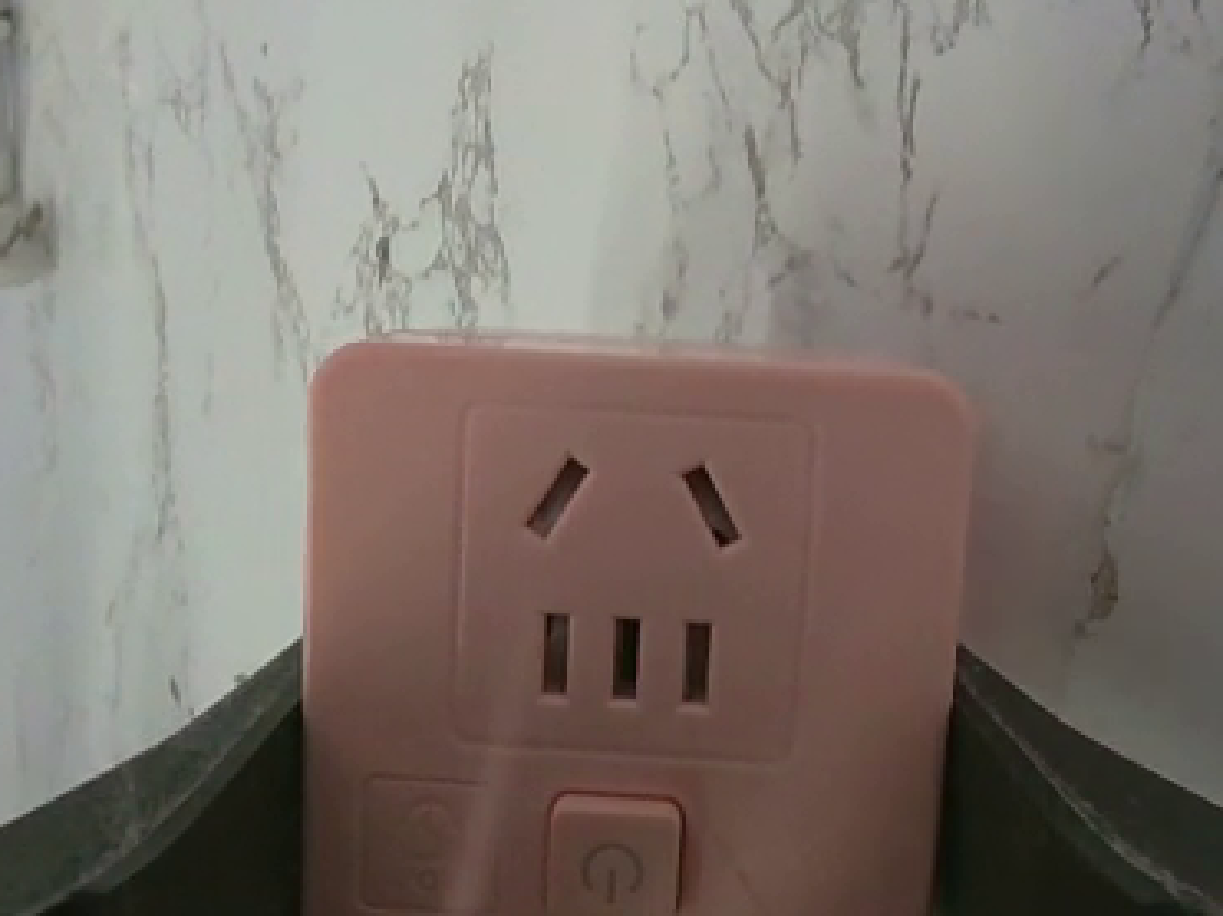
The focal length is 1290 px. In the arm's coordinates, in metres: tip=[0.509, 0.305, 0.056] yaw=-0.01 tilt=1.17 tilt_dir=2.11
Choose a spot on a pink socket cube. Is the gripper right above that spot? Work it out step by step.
Pink socket cube: at (637, 588)
Going straight down, the gripper lands at: (858, 636)
Offset right in the image ≈ 0.029 m (measured parallel to the ground, though from here the point appears left of the landing spot)
Offset up in the image ≈ 0.010 m
Image right, in the arm's axes = (cos(yaw), sin(yaw)) = (cos(-0.01), sin(-0.01)) = (1.000, -0.010)
Image up, in the arm's axes = (-sin(yaw), cos(yaw)) = (0.010, 1.000)
Move = offset right · image right + offset up · image up = 0.029 · (1.000, -0.010) + 0.010 · (0.010, 1.000) = (0.029, 0.010) m
New position = tip + move = (0.509, 0.305) + (0.029, 0.010) = (0.538, 0.315) m
Length of the move = √(0.029² + 0.010²) = 0.031 m
Lined up (within 0.02 m)? 0.031 ≥ 0.02, so no
